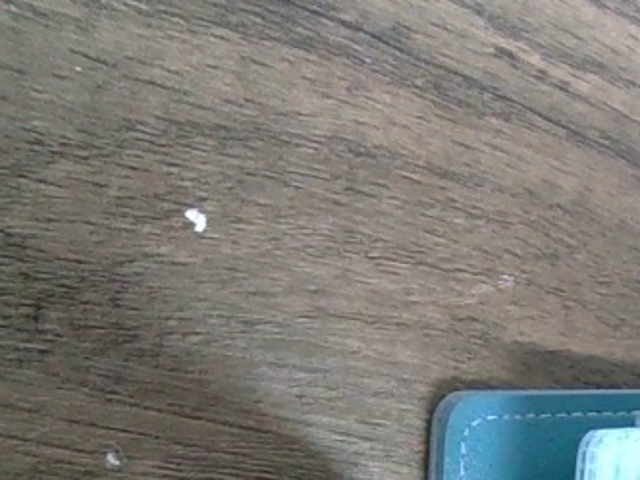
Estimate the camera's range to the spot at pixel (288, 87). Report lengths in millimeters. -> 98
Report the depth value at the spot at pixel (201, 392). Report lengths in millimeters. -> 91
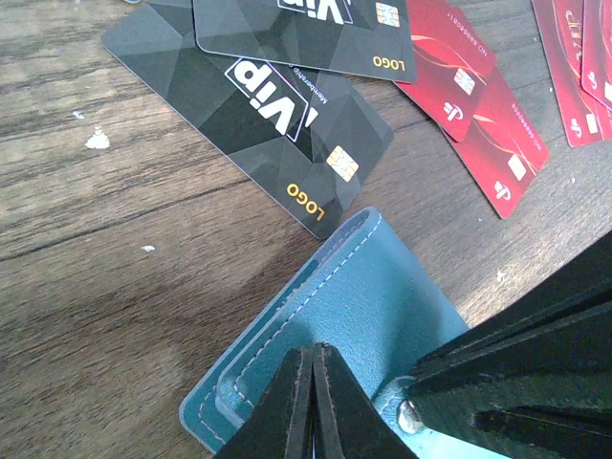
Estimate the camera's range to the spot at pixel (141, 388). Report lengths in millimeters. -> 95
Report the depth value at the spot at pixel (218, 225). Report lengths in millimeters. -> 108
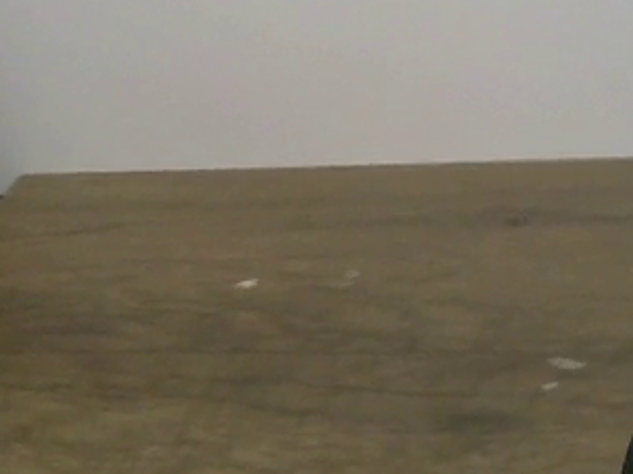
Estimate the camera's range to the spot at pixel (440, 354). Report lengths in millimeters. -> 443
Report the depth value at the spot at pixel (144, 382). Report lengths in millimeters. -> 434
